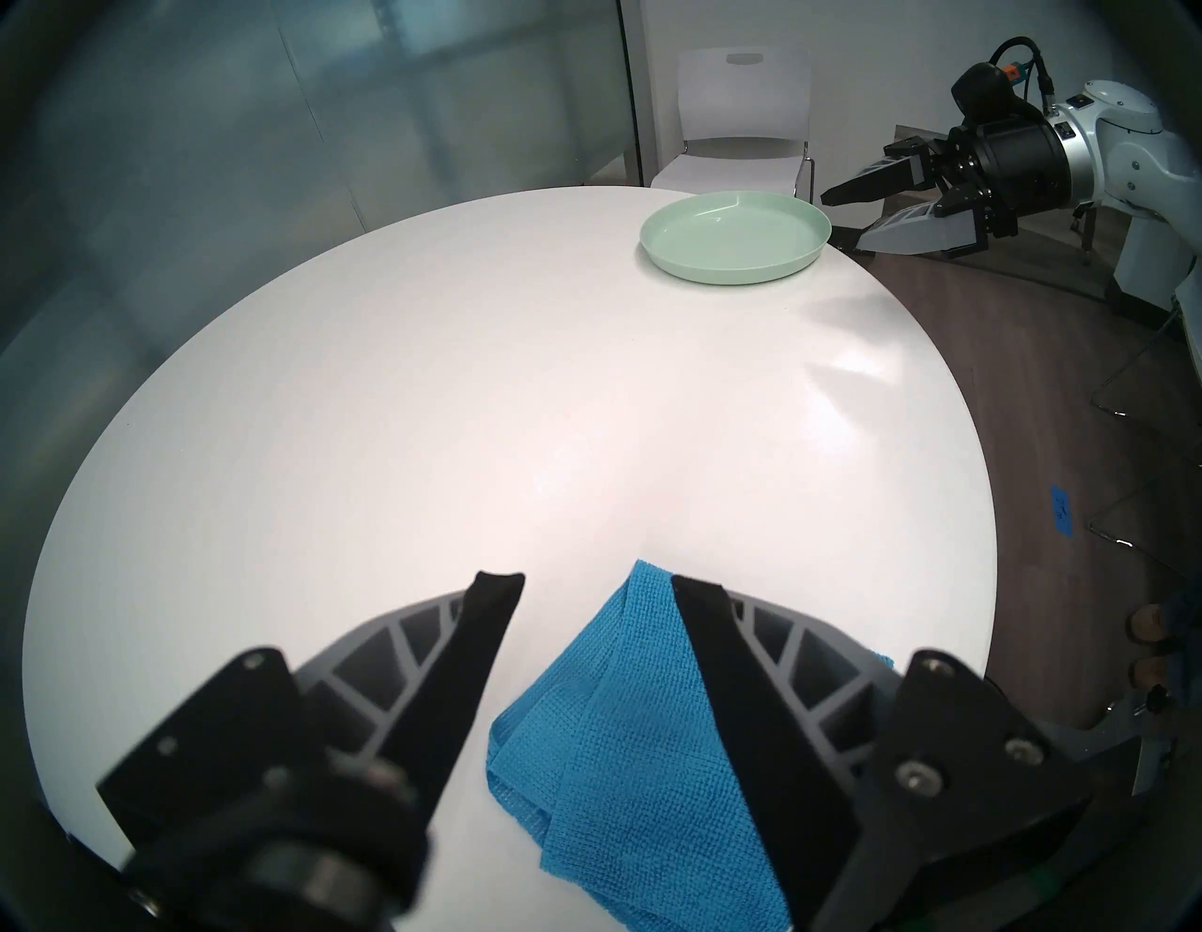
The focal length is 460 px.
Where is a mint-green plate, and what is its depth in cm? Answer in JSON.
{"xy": [724, 237], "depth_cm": 45.6}
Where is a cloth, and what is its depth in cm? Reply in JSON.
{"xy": [607, 758], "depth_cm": 16.5}
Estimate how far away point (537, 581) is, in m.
0.24
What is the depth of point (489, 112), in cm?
104.9
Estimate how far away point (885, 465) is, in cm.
25.1
